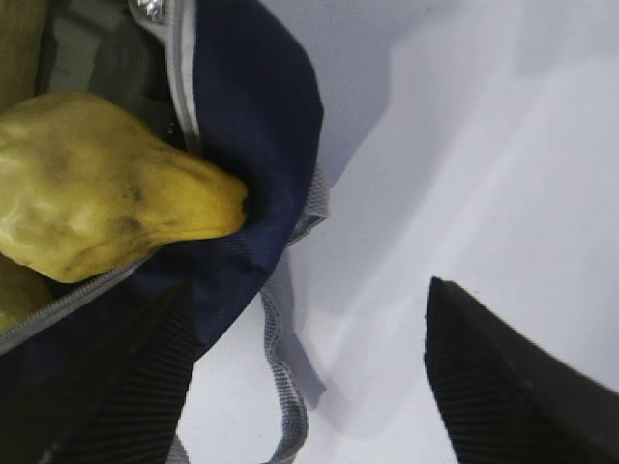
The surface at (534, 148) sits 21.9 cm from the camera.
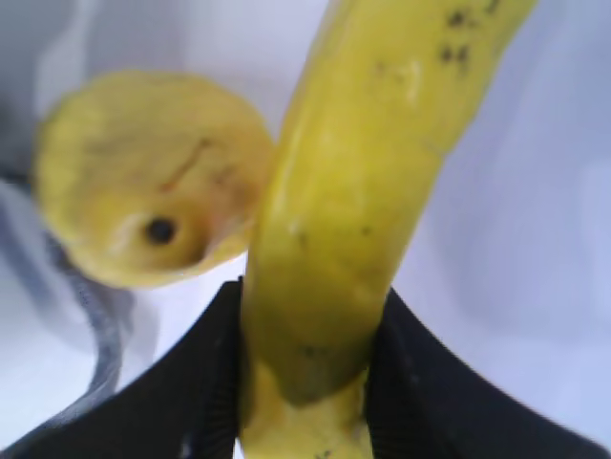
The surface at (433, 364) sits 7.9 cm from the camera.
